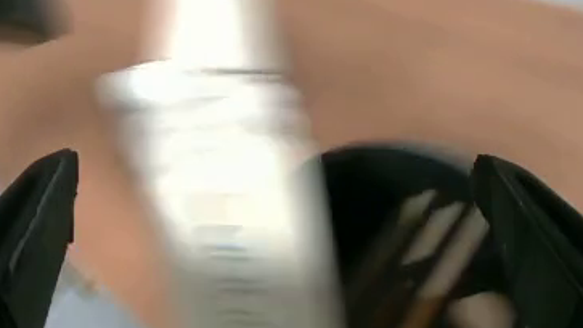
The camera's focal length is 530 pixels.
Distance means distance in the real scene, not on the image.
range the spot at pixel [129, 52] to the spot at pixel [85, 153] - 0.20 metres.
the spot at pixel [415, 205] / the spot at pixel [352, 50] distance - 0.43 metres.
range the spot at pixel [73, 129] to the spot at pixel [206, 213] - 0.61 metres.
the spot at pixel [304, 211] depth (from camera) - 0.12 metres.
the spot at pixel [129, 52] distance from lens - 0.75 metres.
